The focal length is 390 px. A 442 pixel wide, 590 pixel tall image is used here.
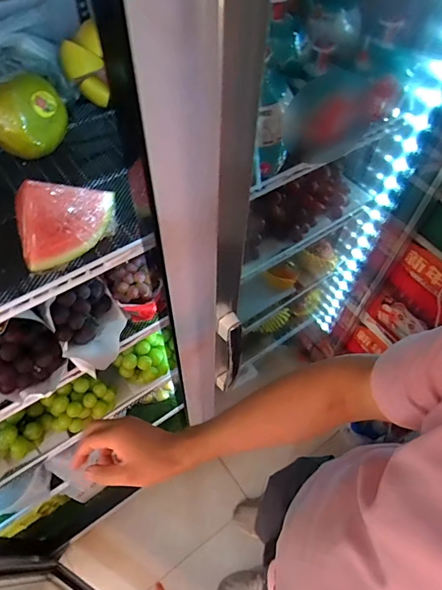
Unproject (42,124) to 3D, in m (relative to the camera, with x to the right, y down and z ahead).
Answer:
(-0.266, -0.254, 0.588)

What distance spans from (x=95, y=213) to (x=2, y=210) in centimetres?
17.4

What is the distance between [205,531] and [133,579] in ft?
0.909

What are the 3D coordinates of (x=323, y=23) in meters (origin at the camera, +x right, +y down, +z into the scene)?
(0.170, -0.450, 0.654)

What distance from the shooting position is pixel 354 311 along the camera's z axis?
4.210 feet

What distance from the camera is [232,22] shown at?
0.848 feet

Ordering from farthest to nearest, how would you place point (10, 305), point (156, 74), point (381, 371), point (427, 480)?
point (10, 305) > point (381, 371) > point (156, 74) > point (427, 480)

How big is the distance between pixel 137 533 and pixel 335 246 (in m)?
1.166

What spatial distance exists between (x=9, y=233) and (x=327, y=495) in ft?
1.825

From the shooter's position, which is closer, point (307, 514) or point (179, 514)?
point (307, 514)

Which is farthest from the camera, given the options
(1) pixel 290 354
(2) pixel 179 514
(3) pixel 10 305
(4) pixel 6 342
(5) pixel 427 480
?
(1) pixel 290 354

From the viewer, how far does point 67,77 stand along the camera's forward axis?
0.679 m

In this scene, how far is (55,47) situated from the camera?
685 mm

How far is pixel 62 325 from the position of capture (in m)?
0.618

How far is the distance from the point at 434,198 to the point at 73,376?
0.819m

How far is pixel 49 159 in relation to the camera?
643mm

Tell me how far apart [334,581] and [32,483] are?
2.633ft

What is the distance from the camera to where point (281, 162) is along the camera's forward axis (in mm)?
580

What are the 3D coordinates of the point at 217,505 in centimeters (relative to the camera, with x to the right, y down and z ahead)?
(-1.2, 76.8, 143.9)

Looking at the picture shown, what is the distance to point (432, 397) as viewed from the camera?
34.1cm

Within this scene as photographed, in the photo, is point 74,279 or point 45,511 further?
point 45,511

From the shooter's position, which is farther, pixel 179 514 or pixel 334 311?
pixel 179 514

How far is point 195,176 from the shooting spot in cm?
45.6
